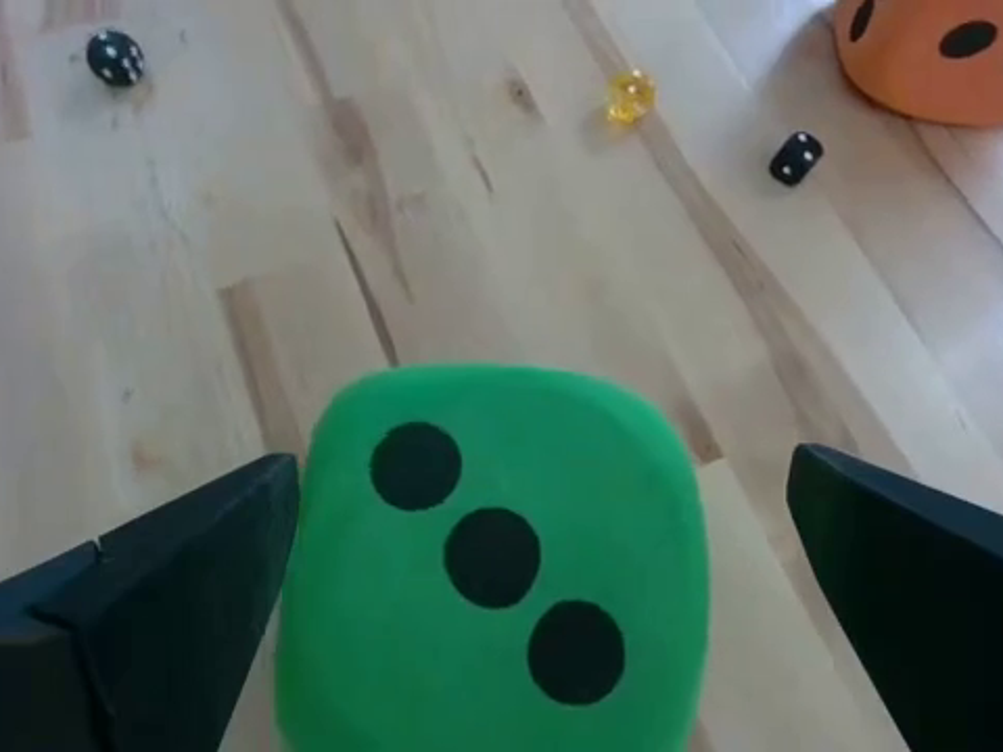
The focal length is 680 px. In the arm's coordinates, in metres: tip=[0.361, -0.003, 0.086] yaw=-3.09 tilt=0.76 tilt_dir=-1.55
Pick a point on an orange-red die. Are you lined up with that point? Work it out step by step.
Orange-red die: pixel (962, 61)
Where the gripper would land if lowered straight down: (550, 510)
Error right in the picture ≈ 0.160 m
Error up in the picture ≈ 0.176 m
Picture right, in the arm's axes = (cos(yaw), sin(yaw)) = (cos(-3.09), sin(-3.09)) = (-0.999, -0.052)
Picture up, in the arm's axes = (-sin(yaw), cos(yaw)) = (0.052, -0.999)
Move = error right × picture right + error up × picture up = 0.160 × (-0.999, -0.052) + 0.176 × (0.052, -0.999) = (-0.151, -0.184) m
Goal = tip + move = (0.361, -0.003) + (-0.151, -0.184) = (0.210, -0.187) m
Distance to move = √((-0.151)² + (-0.184)²) = 0.238 m
Lined up (within 0.02 m)? 0.238 ≥ 0.02, so no
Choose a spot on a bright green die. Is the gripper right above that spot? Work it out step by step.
Bright green die: pixel (496, 592)
Where the gripper would land if lowered straight down: (550, 510)
Error right in the picture ≈ -0.010 m
Error up in the picture ≈ -0.015 m
Picture right, in the arm's axes = (cos(yaw), sin(yaw)) = (cos(-3.09), sin(-3.09)) = (-0.999, -0.052)
Picture up, in the arm's axes = (-sin(yaw), cos(yaw)) = (0.052, -0.999)
Move = error right × picture right + error up × picture up = -0.010 × (-0.999, -0.052) + (-0.015) × (0.052, -0.999) = (0.009, 0.016) m
Goal = tip + move = (0.361, -0.003) + (0.009, 0.016) = (0.370, 0.013) m
Distance to move = √(0.009² + 0.016²) = 0.018 m
Lined up (within 0.02 m)? 0.018 < 0.02, so yes
